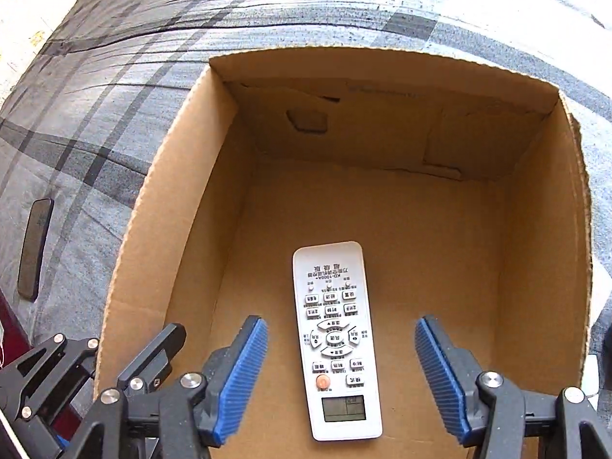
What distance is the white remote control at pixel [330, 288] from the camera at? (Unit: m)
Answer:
0.189
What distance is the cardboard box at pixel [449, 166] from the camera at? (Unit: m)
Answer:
0.214
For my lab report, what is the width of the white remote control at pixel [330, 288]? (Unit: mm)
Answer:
46
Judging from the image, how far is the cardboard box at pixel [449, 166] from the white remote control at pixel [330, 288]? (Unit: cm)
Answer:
12.8
